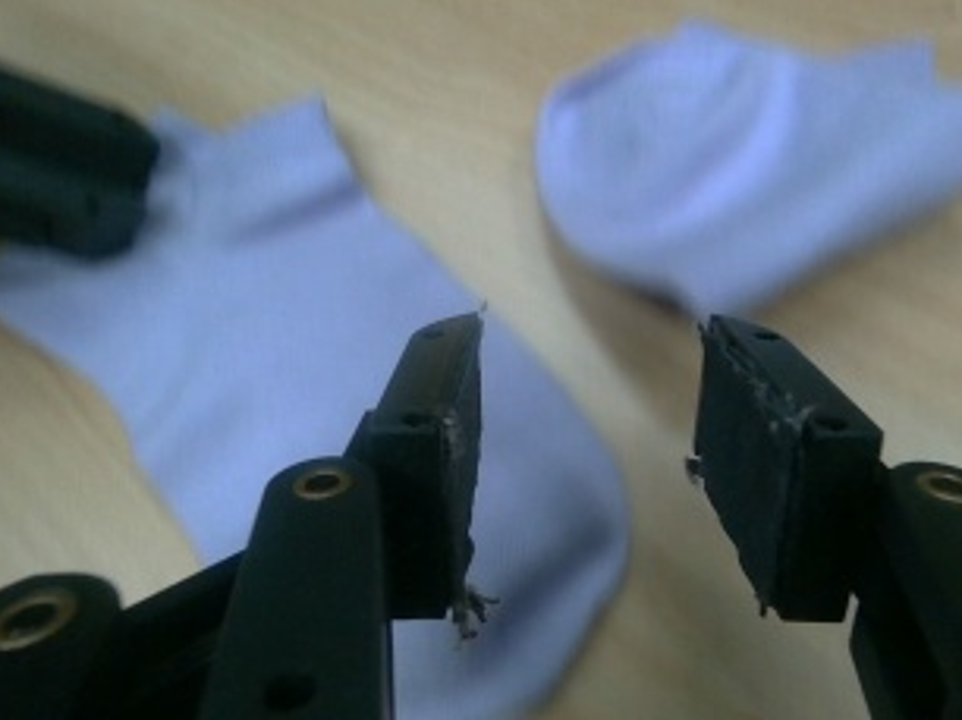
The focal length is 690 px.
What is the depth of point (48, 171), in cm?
16.6
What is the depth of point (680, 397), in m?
0.15
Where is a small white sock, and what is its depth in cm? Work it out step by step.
Position in the image: (740, 155)
Endpoints: (568, 238), (931, 56)
Span in pixels = sqrt((931 - 568)^2 + (238 - 56)^2) = 406 px
Physical span ≈ 9.8 cm
Distance = focal length * physical span / span in pixels = 690 * 9.8 / 406 = 16.7 cm
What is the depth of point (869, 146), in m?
0.15
